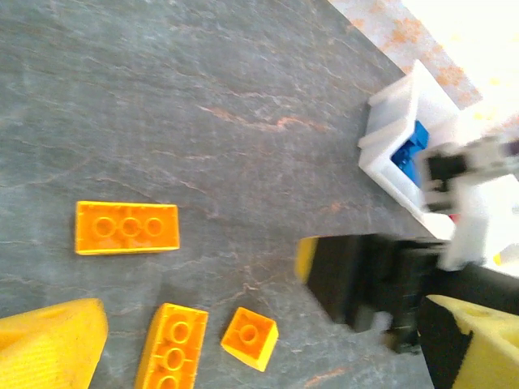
Operator: is the yellow lego at pixel (251, 335) over 8 centimeters wide
Robot: No.
Operator: Depth to the yellow lego at pixel (251, 335), please. Roughly is fine.
Robot: 24 centimeters.
